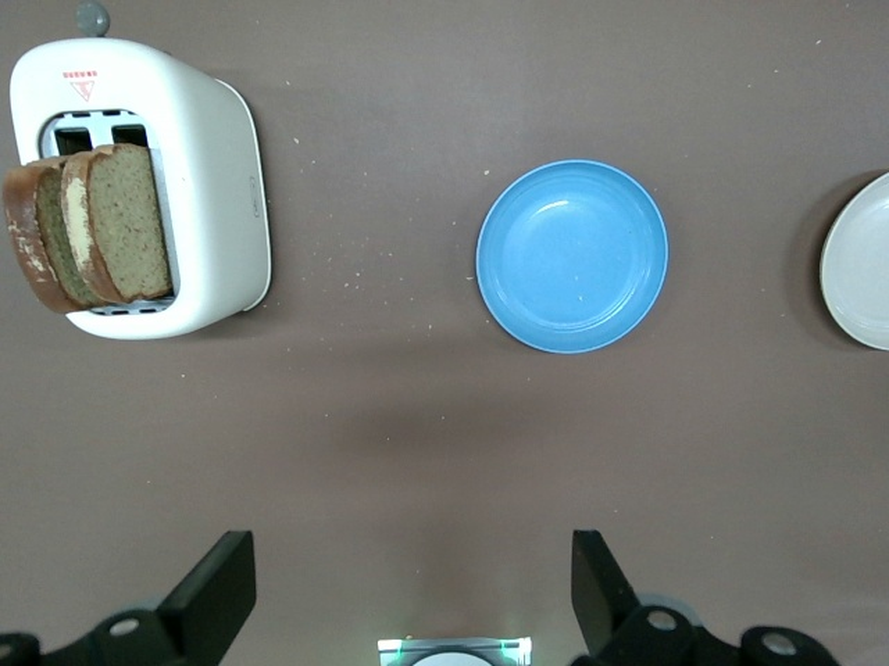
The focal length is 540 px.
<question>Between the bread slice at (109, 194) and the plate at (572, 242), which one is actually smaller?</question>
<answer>The bread slice.</answer>
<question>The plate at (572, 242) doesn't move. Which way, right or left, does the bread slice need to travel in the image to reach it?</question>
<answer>Right.</answer>
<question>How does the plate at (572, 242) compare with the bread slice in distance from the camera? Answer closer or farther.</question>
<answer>Farther.</answer>
